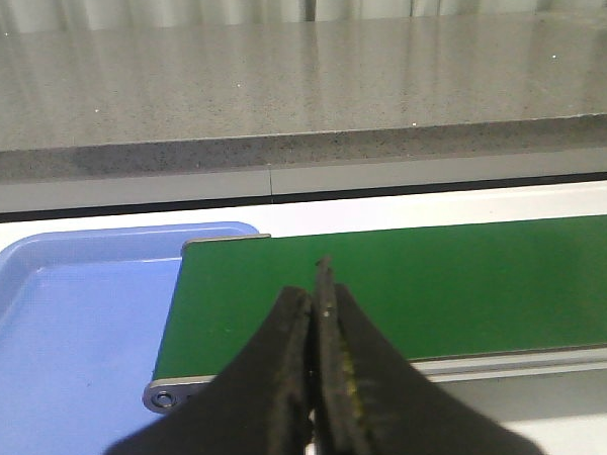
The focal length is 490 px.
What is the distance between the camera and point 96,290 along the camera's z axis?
1.623 ft

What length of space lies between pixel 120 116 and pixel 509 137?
1.580 feet

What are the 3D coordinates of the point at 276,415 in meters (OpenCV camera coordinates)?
(-0.004, 0.026, 0.070)

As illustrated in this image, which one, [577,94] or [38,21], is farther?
[38,21]

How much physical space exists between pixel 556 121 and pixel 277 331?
23.17 inches

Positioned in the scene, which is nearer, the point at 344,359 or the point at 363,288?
the point at 344,359

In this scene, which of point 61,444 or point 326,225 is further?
point 326,225

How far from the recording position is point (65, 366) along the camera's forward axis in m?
0.416

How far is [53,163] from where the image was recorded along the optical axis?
0.572 m

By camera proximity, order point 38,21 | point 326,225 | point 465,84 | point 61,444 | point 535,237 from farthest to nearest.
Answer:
point 38,21 > point 465,84 > point 326,225 > point 535,237 > point 61,444

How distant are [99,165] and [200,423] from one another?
564mm

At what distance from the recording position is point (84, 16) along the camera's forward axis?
1.068m

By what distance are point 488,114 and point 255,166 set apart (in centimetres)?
29.1

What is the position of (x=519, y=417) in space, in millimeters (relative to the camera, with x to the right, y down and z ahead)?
(158, 138, 370)

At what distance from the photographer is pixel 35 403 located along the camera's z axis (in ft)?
1.269

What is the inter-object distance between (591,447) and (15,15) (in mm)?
1234

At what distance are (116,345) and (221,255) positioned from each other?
0.116 m

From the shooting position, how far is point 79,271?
52.0 cm

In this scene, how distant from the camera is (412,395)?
0.072m

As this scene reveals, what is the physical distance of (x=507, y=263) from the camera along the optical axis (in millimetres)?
401

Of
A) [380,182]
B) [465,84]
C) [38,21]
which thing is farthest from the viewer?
[38,21]

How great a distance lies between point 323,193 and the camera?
2.064 ft

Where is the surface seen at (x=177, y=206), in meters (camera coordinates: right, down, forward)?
(-0.157, -0.026, 0.624)
